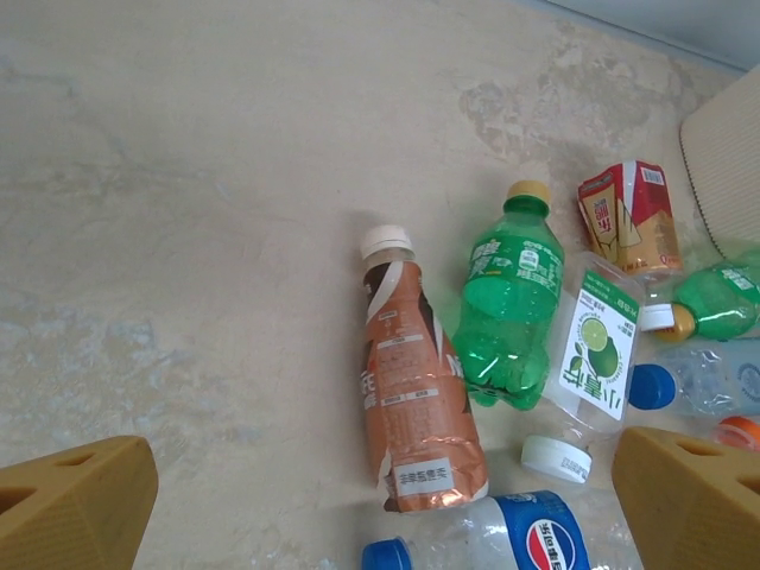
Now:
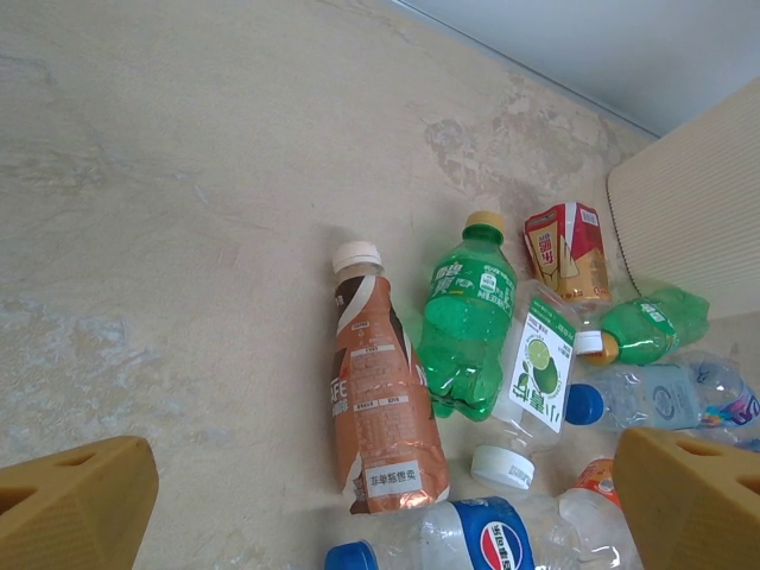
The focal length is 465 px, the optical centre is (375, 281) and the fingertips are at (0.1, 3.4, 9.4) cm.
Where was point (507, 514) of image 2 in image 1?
[558, 511]
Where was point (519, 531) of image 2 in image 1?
[571, 530]
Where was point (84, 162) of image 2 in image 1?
[108, 170]
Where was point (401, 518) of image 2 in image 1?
[439, 515]
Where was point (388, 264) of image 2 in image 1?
[423, 246]
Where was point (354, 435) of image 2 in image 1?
[383, 430]
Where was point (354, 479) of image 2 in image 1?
[385, 476]
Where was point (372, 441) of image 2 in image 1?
[400, 437]
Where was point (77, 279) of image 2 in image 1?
[107, 286]
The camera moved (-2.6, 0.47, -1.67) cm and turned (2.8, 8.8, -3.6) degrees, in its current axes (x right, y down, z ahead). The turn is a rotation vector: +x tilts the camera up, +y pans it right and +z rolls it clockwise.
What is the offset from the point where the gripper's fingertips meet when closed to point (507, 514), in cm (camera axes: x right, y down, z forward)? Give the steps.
Same point in image 1: (558, 511)
Lens distortion: small
Without the rotation = (558, 511) rotated by (-2.8, -8.8, 3.6) degrees = (468, 538)
Shift in x = 468 - 507 = -39 px
Pixels from centre = 468 - 375 = 93 px
Depth = (focal length * move right - pixels from centre * move ahead) / shift = (465 * (-2.6) - 93 * (-1.67)) / (-39) = (-1209 - (-155.31)) / (-39) = -1053.69 / (-39) = 27.0 cm
Right of the camera ≈ 7.7 cm
Down from the camera ≈ 13.7 cm
From the fingertips = (right, down, depth) - fingertips = (7.7, 13.7, 27.0) - (0.1, 3.4, 9.4) = (7.6, 10.3, 17.6) cm
If I closed now, would that point be between the fingertips? no
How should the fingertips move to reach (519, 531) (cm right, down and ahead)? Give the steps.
Same point in image 1: (571, 530)
Lens distortion: small
Without the rotation = (571, 530) rotated by (-2.8, -8.8, 3.6) degrees = (480, 556)
Shift in x = 480 - 519 = -39 px
Pixels from centre = 480 - 375 = 105 px
Depth = (focal length * move right - pixels from centre * move ahead) / shift = (465 * (-2.6) - 105 * (-1.67)) / (-39) = (-1209 - (-175.35)) / (-39) = -1033.65 / (-39) = 26.5 cm
Right of the camera ≈ 8.3 cm
Down from the camera ≈ 14.4 cm
From the fingertips = (right, down, depth) - fingertips = (8.3, 14.4, 26.5) - (0.1, 3.4, 9.4) = (8.2, 11.0, 17.1) cm
If I closed now, would that point be between the fingertips? no
